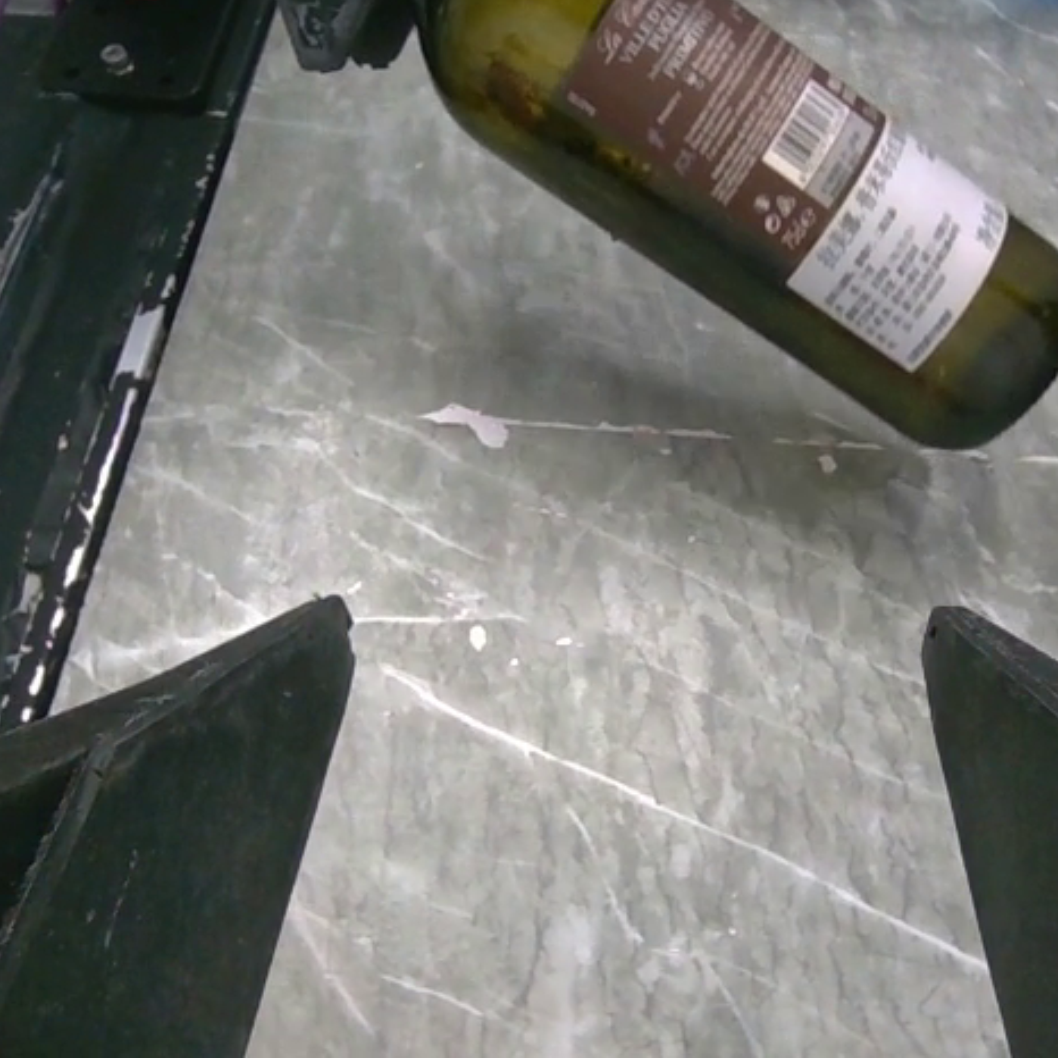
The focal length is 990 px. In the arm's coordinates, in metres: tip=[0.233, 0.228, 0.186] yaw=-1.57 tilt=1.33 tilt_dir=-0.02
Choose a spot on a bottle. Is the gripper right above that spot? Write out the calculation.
Bottle: at (614, 76)
Spot straight below the gripper: (615, 819)
Offset right in the picture ≈ -0.007 m
Offset up in the picture ≈ 0.166 m
Picture right, in the arm's axes = (cos(yaw), sin(yaw)) = (cos(-1.57), sin(-1.57)) = (0.001, -1.000)
Picture up, in the arm's axes = (-sin(yaw), cos(yaw)) = (1.000, 0.001)
Move = offset right · picture right + offset up · picture up = -0.007 · (0.001, -1.000) + 0.166 · (1.000, 0.001) = (0.166, 0.007) m
Target = tip + move = (0.233, 0.228) + (0.166, 0.007) = (0.399, 0.235) m
Distance to move = √(0.166² + 0.007²) = 0.166 m
Lined up (within 0.02 m)? 0.166 ≥ 0.02, so no
